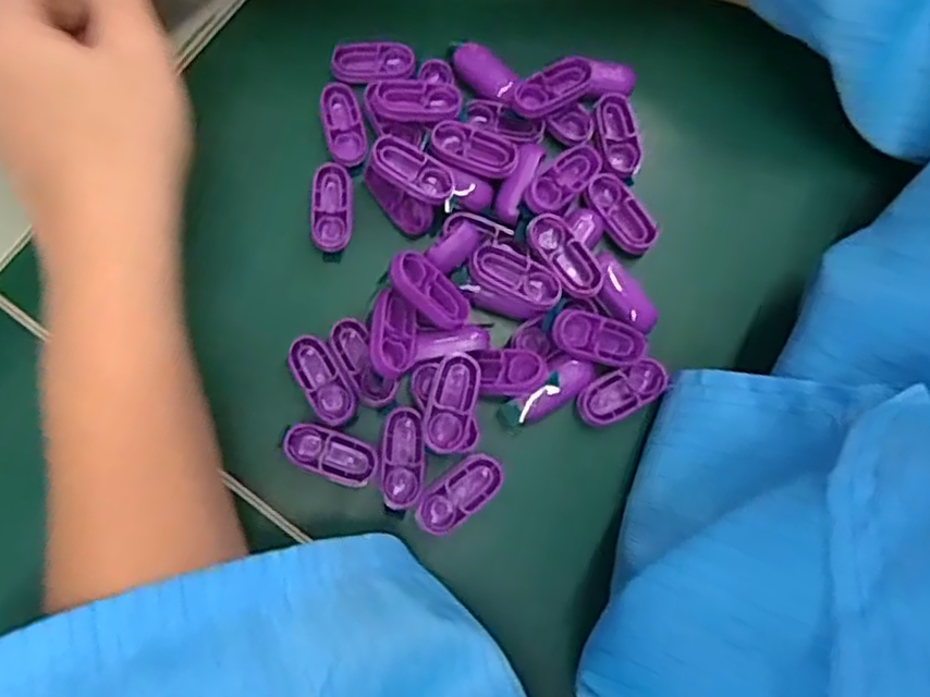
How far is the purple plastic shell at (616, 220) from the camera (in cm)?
28.7
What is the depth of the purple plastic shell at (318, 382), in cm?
26.6
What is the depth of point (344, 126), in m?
0.295
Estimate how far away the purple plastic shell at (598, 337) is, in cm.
26.4
